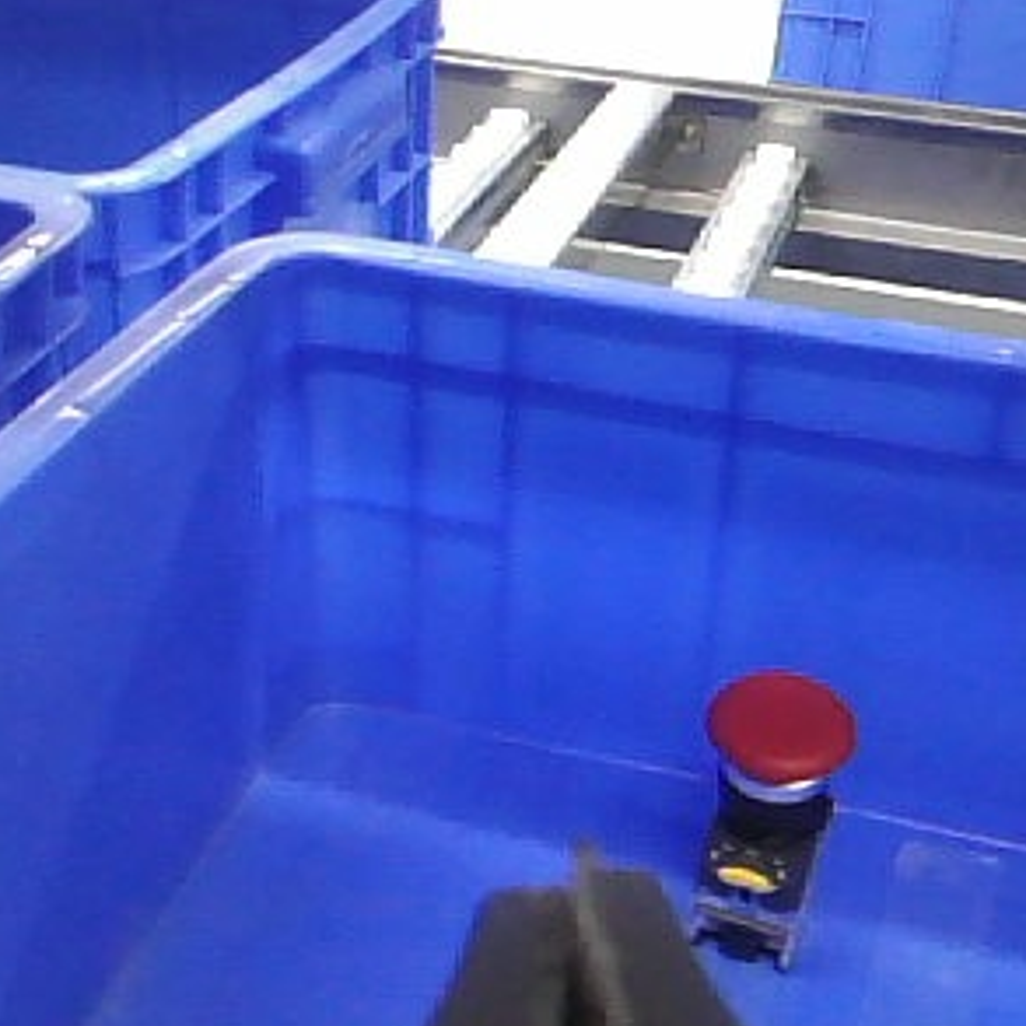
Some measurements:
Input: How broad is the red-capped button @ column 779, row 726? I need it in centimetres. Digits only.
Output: 3.6
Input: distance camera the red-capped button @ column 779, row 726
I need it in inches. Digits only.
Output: 16.5
